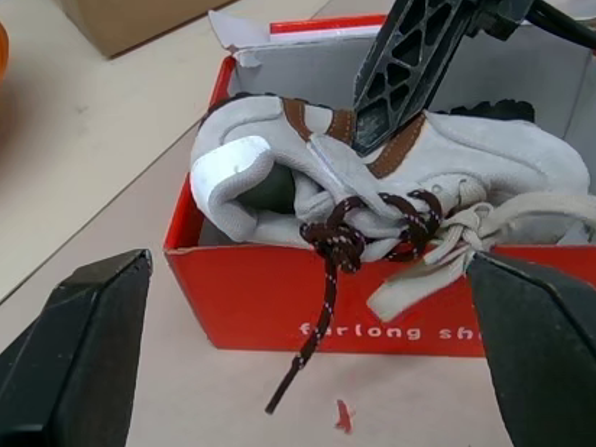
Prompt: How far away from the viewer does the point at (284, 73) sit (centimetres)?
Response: 32.7 cm.

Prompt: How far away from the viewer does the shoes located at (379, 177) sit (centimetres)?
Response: 21.3 cm.

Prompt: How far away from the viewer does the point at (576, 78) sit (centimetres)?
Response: 29.2 cm.

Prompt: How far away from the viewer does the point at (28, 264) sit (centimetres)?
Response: 35.0 cm.

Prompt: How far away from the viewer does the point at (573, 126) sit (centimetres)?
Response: 29.5 cm.

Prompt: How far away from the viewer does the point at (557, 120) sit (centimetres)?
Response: 30.5 cm.

